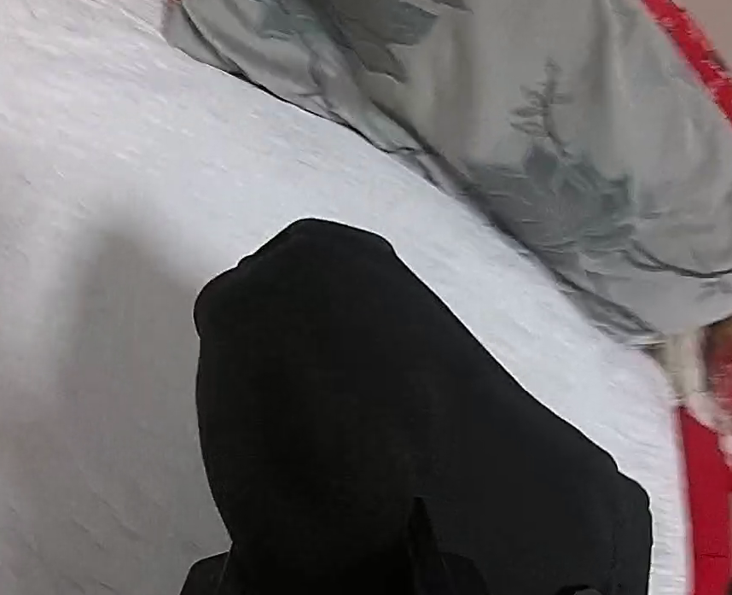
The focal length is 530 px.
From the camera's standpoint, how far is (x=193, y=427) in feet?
0.68

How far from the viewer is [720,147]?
1.278ft

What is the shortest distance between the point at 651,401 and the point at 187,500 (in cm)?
60.1

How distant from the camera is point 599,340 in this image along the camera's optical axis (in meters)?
0.55

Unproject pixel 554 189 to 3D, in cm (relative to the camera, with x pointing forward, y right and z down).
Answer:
(42.8, 16.1, -9.6)

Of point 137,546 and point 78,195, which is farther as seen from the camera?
point 78,195

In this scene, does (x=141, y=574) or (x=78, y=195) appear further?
(x=78, y=195)

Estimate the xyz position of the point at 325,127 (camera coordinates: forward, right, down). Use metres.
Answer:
(0.385, -0.029, -0.130)

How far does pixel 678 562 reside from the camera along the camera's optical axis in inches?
19.13

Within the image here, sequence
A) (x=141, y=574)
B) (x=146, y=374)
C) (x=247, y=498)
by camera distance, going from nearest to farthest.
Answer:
1. (x=247, y=498)
2. (x=141, y=574)
3. (x=146, y=374)

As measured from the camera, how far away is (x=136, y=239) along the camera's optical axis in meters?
0.23

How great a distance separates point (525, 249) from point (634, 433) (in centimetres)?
23.5

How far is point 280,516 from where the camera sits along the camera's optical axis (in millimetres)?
110

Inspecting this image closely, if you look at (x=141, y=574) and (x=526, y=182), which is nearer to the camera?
(x=141, y=574)

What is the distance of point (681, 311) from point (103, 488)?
569mm

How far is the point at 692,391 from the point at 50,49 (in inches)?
38.88

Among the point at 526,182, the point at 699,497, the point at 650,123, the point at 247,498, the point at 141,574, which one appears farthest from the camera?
the point at 699,497

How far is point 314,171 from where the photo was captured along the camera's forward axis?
346 mm

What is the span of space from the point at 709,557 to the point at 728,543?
0.431ft

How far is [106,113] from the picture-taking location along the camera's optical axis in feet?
0.83

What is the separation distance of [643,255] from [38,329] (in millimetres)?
498

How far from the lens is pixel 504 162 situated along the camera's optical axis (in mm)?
420

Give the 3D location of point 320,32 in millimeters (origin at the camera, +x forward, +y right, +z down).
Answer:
(361, -31, -201)
